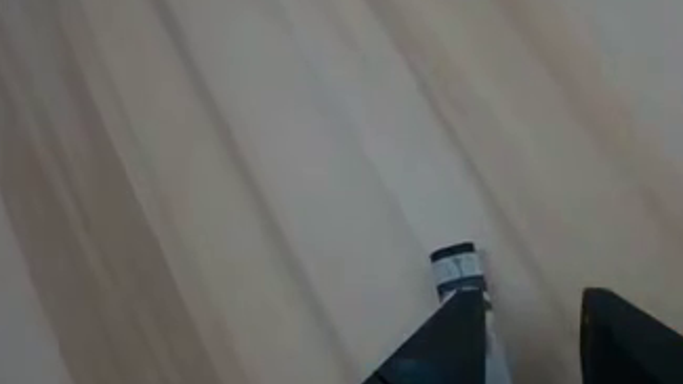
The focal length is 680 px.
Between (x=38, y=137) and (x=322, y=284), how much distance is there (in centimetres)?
7.6

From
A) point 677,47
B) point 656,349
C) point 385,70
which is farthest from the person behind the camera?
point 385,70

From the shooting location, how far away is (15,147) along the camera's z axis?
0.165 m

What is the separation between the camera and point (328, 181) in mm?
136

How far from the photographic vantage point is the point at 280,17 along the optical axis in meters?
0.150

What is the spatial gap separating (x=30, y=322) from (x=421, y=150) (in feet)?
0.289

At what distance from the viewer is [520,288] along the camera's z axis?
11.7 cm

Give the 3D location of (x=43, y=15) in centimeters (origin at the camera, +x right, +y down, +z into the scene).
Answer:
(-6.7, -4.1, 17.3)

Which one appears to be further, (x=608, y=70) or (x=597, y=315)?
(x=608, y=70)

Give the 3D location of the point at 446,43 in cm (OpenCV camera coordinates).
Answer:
(2.1, -3.0, 13.4)

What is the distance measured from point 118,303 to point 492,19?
3.68 inches

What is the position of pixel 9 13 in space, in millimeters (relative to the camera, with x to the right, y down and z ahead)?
(-76, -42, 177)

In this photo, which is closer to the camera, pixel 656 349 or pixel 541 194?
pixel 656 349

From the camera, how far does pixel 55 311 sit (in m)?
0.151

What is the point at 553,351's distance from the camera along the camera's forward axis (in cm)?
11.2

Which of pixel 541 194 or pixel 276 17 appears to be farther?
pixel 276 17

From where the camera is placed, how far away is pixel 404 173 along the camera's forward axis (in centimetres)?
13.1

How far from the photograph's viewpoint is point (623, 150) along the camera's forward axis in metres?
0.116

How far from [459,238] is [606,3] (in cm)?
5.3

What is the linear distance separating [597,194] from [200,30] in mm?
92

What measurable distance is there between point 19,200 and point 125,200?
2.6 cm

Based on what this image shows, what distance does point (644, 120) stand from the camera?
116 mm

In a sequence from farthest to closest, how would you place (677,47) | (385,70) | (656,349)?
(385,70), (677,47), (656,349)
